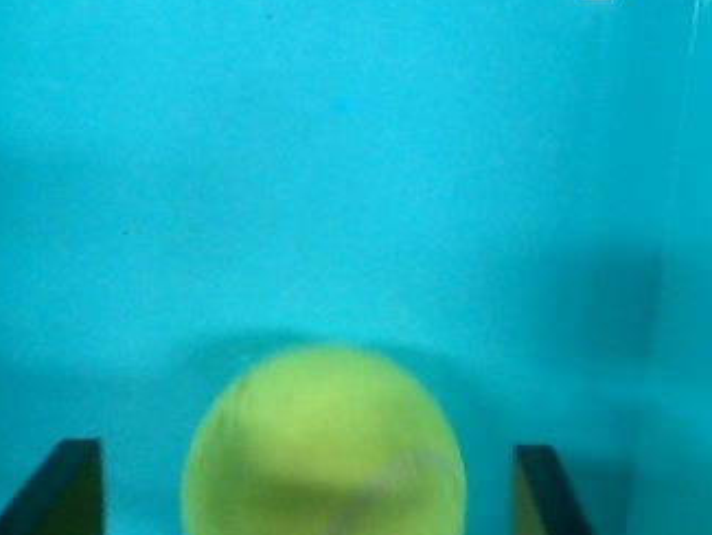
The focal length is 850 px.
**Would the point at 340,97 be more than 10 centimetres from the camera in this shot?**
Yes.

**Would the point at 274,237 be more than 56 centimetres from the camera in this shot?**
No.

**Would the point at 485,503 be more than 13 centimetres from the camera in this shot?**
Yes.

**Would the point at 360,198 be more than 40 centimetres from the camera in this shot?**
No.

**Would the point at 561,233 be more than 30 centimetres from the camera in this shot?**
No.

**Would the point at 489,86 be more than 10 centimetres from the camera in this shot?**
Yes.

